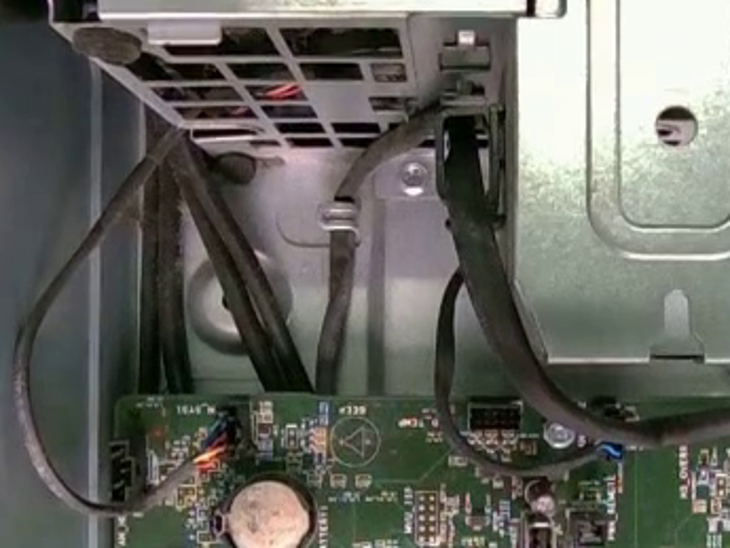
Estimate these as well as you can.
**Tell me the distance from the viewpoint to the grey metal drive cage near column 684, row 100. Use a full sentence.**
Seen from the camera, the grey metal drive cage near column 684, row 100 lies at a depth of 12.3 centimeters.

**Guess how far the coin battery near column 271, row 517 is from the lens. Use a full sentence.**
From the lens, the coin battery near column 271, row 517 is about 20.0 centimeters away.

**How far is the surface at column 49, row 309 from where the picture was taken? Use a full sentence.**
The depth of the surface at column 49, row 309 is 18.8 centimeters.

**Could you estimate how far the surface at column 155, row 28 is from the camera? Use a full sentence.**
The surface at column 155, row 28 lies at roughly 14.0 centimeters from the camera.

**Of the surface at column 705, row 159 and the surface at column 665, row 475, is the latter farther from the camera?**
yes

**Distance of the surface at column 491, row 430 from camera < 50 centimeters?**
yes

**Please report the distance between the lens and the surface at column 159, row 343. Use a full sentence.**
The distance between the lens and the surface at column 159, row 343 is 22.8 centimeters.

**Checking: how far is the grey metal drive cage near column 684, row 100 from the surface at column 155, row 28? Use a full sentence.**
The distance separating the grey metal drive cage near column 684, row 100 and the surface at column 155, row 28 is roughly 8.3 centimeters.

